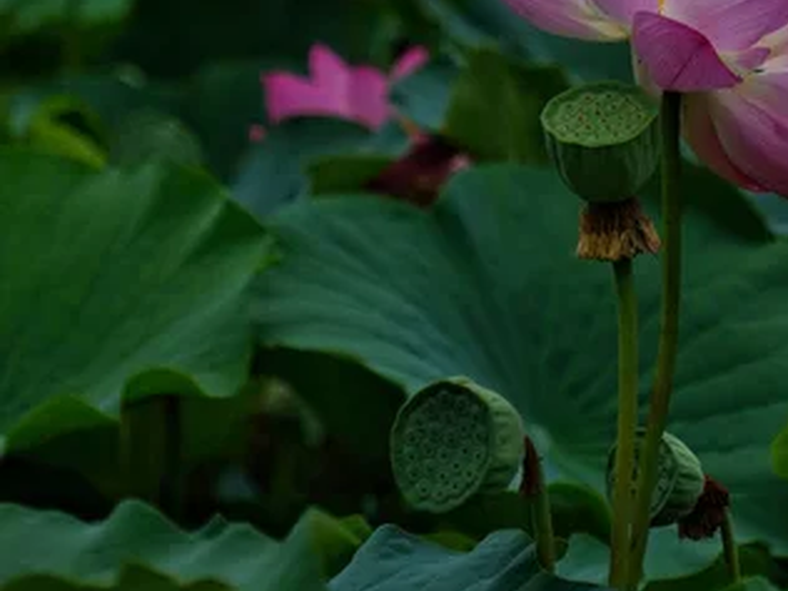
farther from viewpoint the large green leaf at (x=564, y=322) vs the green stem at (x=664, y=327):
the large green leaf
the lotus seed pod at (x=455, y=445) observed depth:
1.62 m
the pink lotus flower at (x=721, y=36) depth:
1.64 m
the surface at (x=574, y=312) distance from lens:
2.05 m
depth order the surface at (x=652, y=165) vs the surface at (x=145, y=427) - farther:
the surface at (x=145, y=427)
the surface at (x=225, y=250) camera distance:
2.00 m
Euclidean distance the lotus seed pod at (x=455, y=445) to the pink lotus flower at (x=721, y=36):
0.22 m
